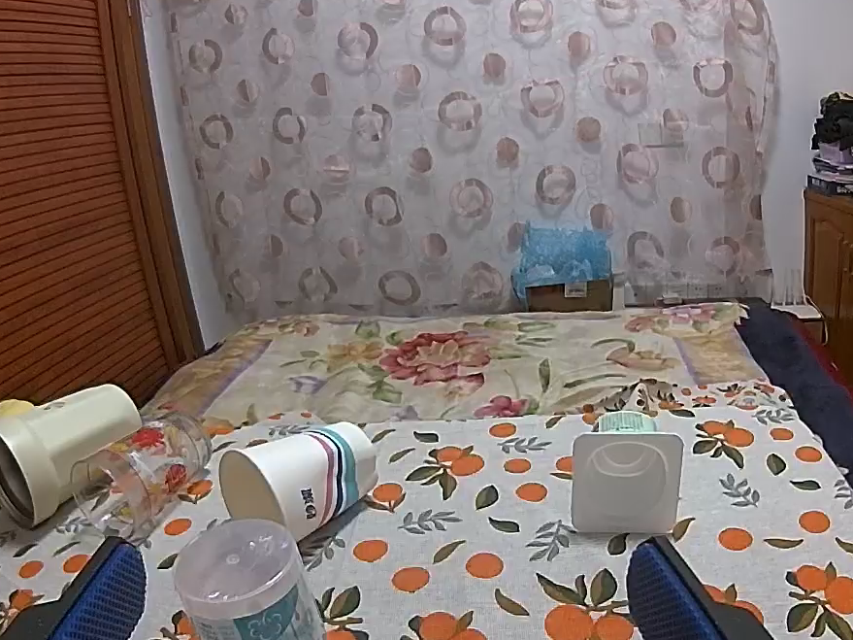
In image terms, the vertical direction the paper cup at (305, 479) must move to reach the cloth at (370, 369) is up.
toward the paper cup at (305, 479), the camera-relative depth direction for the cloth at (370, 369): closer
